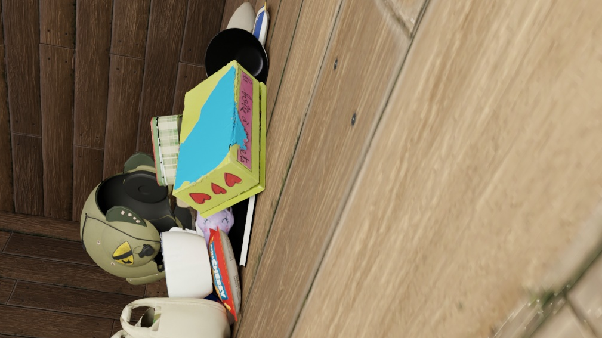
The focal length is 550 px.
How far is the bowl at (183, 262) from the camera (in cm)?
81.8
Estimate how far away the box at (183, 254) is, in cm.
98.2
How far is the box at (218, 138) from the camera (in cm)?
83.4
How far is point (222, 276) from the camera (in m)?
0.800
